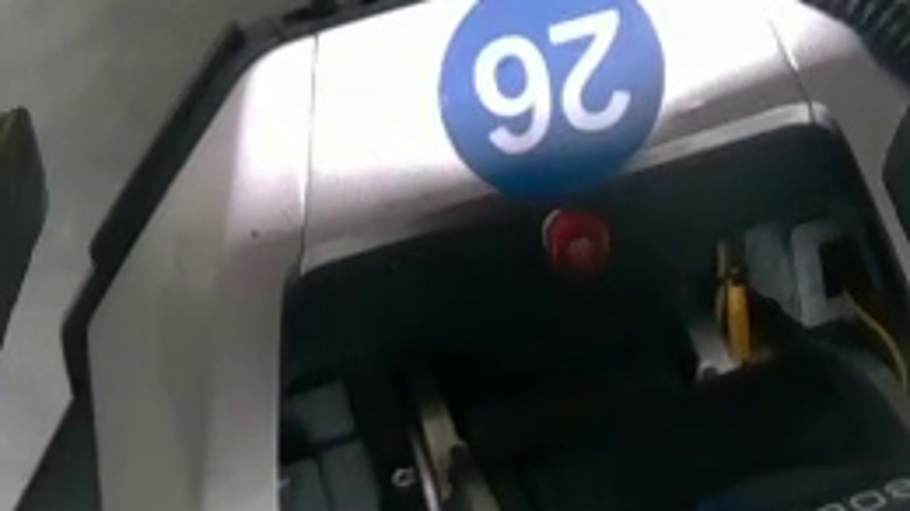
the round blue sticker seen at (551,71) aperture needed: 9.7 cm
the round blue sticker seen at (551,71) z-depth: 48.3 cm
